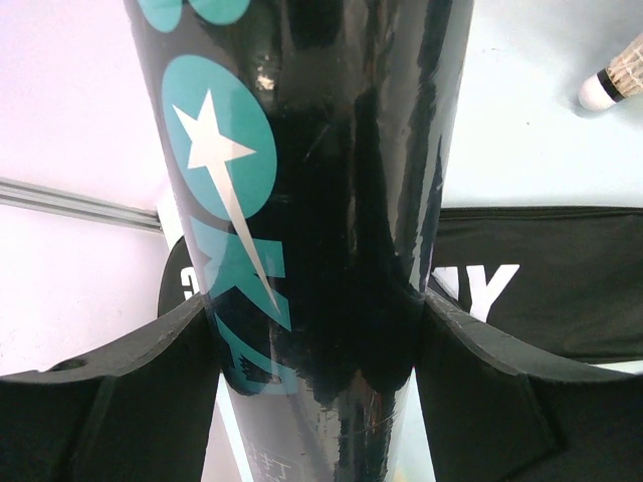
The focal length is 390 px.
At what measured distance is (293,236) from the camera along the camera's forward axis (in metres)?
0.074

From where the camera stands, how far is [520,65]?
0.345m

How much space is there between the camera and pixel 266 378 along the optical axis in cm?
10.2

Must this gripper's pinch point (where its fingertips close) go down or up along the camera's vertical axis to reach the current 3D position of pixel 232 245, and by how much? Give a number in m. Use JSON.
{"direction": "up", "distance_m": 0.017}

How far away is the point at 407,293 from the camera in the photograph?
95mm

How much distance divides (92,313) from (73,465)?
2.094 ft

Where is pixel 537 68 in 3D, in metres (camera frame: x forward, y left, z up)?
(0.335, -0.183, 0.151)

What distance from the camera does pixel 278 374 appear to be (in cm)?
9.9

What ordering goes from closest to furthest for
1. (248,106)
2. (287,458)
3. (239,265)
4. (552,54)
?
1. (248,106)
2. (239,265)
3. (287,458)
4. (552,54)

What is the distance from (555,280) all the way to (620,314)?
0.146 ft

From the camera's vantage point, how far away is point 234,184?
0.231 feet

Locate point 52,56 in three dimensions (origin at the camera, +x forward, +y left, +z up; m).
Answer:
(0.546, 0.382, 0.263)

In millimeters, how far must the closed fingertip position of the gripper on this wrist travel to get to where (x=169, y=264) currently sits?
589

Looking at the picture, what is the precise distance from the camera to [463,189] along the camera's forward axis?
0.362 metres

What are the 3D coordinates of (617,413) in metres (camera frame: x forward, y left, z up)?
(0.047, -0.035, -0.020)

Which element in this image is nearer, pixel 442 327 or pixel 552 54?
pixel 442 327

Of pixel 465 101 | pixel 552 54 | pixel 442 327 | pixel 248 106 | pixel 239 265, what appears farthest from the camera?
pixel 465 101

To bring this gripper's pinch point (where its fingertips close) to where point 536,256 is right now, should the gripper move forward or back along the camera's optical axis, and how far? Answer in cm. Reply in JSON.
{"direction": "forward", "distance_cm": 15.1}

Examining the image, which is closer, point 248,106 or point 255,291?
point 248,106

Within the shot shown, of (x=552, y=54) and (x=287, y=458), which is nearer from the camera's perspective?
(x=287, y=458)

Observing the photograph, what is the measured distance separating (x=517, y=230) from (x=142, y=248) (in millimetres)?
690

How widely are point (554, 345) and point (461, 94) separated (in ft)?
0.794

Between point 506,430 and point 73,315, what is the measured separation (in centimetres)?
66.0

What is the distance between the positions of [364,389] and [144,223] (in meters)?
0.797

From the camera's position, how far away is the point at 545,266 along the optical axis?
0.294 metres

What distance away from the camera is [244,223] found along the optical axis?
0.075 meters

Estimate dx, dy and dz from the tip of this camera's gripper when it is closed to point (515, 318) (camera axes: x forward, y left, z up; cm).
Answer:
(15.3, -15.0, -4.0)
